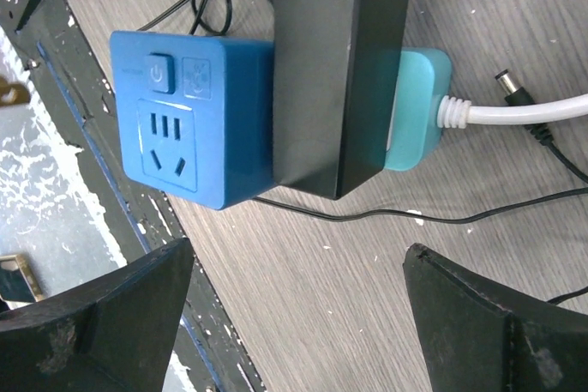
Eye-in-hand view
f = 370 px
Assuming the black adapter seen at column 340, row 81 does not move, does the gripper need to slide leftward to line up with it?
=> no
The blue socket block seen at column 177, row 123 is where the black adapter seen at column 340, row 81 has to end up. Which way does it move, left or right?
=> left
